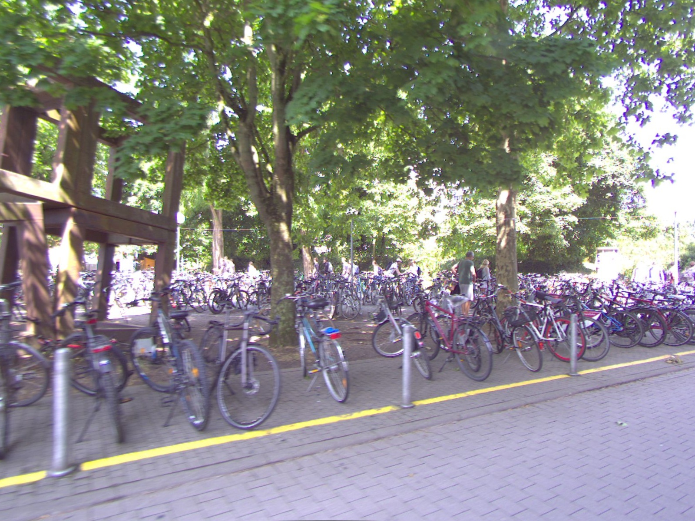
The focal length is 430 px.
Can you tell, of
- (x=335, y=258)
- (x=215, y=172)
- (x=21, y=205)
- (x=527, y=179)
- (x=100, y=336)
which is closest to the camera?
(x=21, y=205)

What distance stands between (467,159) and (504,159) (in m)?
0.42

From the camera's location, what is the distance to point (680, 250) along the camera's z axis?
30400 mm

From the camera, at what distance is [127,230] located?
25.8 feet

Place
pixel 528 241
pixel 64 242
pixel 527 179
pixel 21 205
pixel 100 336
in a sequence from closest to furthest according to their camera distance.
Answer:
pixel 21 205
pixel 64 242
pixel 100 336
pixel 527 179
pixel 528 241

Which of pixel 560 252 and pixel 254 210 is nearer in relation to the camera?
pixel 254 210

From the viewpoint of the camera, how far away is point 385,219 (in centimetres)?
2807

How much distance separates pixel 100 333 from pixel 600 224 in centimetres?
3415

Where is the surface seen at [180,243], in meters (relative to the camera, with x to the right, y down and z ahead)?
(-13.61, -1.35, 34.14)

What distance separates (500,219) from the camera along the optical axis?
394 inches

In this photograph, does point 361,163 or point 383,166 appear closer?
point 361,163

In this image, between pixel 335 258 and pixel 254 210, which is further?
pixel 335 258

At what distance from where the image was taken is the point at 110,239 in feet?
30.4

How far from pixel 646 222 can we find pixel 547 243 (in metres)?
18.8

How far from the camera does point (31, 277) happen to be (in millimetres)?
6356

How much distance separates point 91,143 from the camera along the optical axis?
719 centimetres

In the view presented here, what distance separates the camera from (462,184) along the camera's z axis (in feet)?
18.4

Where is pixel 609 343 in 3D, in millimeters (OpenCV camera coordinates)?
(4984, 1524, 8351)

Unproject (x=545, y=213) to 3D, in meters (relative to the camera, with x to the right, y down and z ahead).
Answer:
(11.54, -2.64, 25.49)

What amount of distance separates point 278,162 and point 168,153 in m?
3.06

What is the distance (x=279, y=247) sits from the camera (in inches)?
289

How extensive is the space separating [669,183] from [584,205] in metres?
19.5

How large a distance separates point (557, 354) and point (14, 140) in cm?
1045
